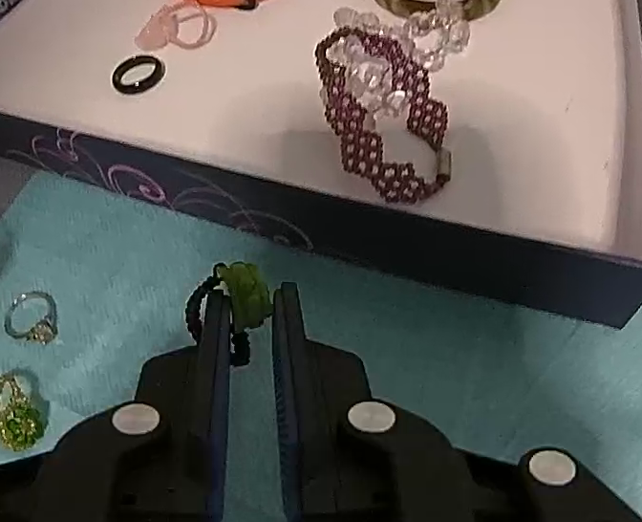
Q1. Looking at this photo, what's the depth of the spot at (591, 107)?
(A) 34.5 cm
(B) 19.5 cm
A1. (B)

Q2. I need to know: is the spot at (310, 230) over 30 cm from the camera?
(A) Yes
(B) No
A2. (B)

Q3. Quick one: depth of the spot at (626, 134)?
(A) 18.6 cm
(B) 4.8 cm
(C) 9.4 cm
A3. (A)

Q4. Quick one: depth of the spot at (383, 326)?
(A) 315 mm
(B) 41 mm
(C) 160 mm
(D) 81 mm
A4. (C)

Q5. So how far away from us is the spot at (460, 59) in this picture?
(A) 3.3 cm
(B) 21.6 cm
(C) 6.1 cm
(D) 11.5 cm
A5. (B)

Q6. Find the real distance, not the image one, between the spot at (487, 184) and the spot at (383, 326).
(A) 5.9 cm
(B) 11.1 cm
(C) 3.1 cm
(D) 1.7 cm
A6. (A)

